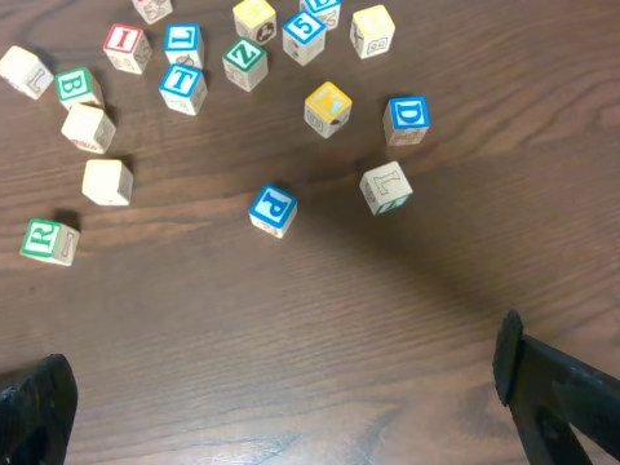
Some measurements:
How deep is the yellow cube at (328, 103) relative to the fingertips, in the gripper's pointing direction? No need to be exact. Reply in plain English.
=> The yellow cube at (328, 103) is 12in ahead.
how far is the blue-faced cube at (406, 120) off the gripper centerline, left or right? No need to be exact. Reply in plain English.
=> I'd say 4in right.
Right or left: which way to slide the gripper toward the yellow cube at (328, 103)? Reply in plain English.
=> The answer is right.
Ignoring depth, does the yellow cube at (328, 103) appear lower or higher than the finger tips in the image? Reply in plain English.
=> In the image, the yellow cube at (328, 103) appears higher than the finger tips.
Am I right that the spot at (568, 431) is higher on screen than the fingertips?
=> No.
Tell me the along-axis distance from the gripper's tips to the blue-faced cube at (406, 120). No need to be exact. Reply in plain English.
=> It's 11in.
